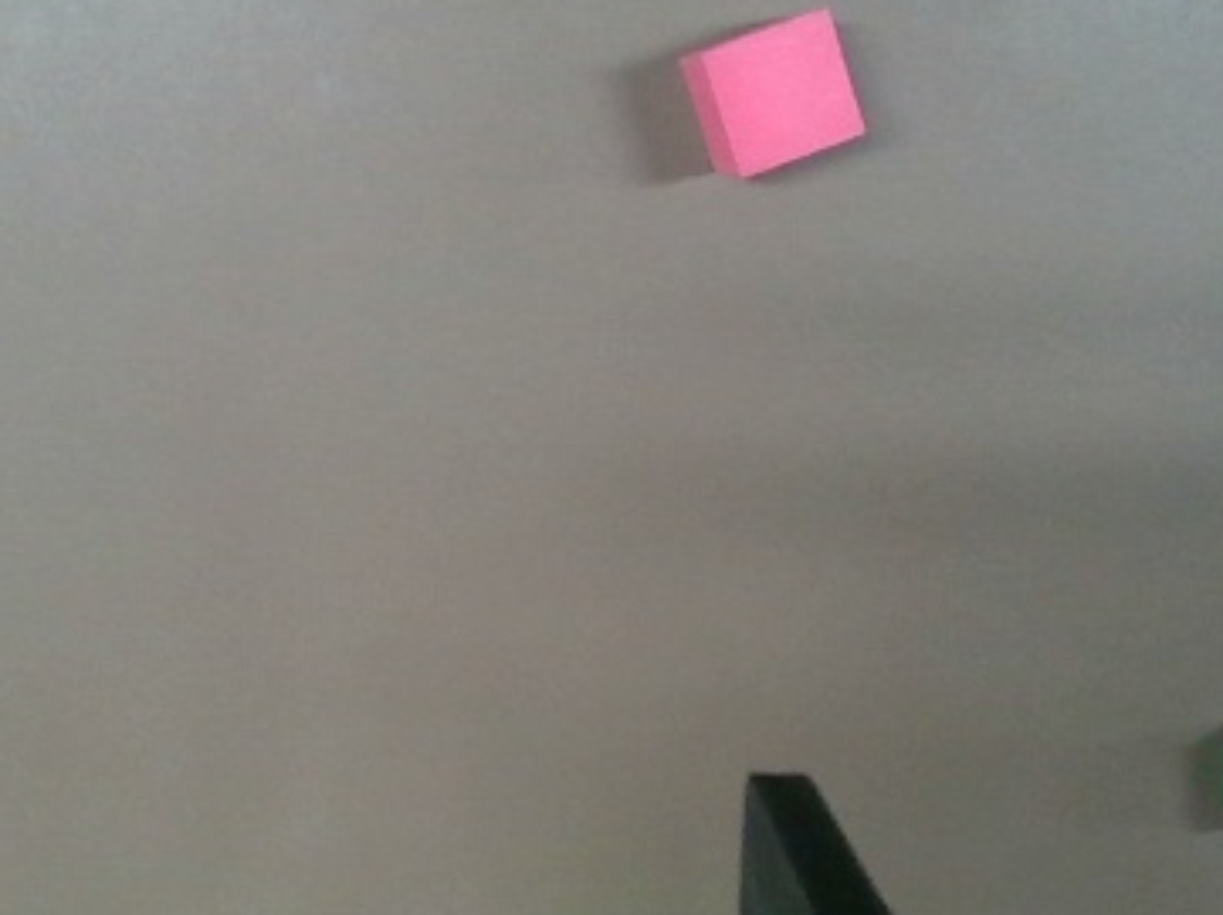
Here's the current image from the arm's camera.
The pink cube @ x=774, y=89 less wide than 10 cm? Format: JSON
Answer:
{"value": true}
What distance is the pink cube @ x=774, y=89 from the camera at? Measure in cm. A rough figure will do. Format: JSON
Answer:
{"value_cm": 58}
